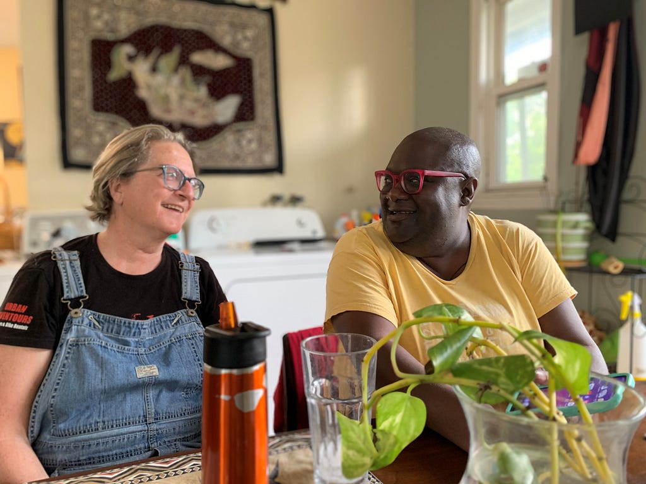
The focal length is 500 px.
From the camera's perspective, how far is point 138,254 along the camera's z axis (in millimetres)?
1131

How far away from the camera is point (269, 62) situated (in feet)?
9.53

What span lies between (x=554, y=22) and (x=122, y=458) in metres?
2.41

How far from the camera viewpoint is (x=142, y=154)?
115 cm

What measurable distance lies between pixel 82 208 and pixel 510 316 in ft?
7.26

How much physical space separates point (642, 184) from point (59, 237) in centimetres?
248

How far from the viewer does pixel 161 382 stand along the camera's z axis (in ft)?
3.41

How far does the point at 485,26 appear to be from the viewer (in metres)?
2.69

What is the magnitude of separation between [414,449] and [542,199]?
6.29ft

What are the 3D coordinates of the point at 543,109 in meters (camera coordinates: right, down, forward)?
(1.06, -0.64, 2.42)

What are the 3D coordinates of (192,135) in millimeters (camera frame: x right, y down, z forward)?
(-714, -586, 2758)

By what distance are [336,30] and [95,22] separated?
1349 mm

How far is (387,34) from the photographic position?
10.4 ft

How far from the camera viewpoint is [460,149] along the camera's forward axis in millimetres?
971

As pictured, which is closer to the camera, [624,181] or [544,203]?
[624,181]

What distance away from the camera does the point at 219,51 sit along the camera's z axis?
9.16ft

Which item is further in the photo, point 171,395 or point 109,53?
point 109,53

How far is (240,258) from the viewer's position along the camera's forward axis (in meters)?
2.21

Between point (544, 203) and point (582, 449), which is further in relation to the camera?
point (544, 203)

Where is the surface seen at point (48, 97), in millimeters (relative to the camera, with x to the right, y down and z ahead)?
(-1368, -718, 2504)

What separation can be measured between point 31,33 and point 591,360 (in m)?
2.84

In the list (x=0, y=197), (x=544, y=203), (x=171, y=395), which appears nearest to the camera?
(x=171, y=395)

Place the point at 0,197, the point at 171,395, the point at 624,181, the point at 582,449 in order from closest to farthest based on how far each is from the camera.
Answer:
the point at 582,449, the point at 171,395, the point at 624,181, the point at 0,197
